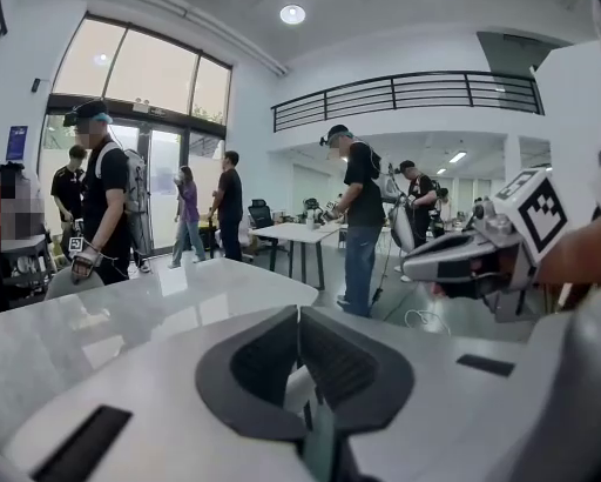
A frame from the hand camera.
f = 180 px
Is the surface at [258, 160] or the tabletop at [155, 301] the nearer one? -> The tabletop at [155, 301].
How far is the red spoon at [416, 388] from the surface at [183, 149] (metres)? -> I'd need a view that shows the red spoon, and this one doesn't.
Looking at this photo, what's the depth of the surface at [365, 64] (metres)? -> About 2.71 m.
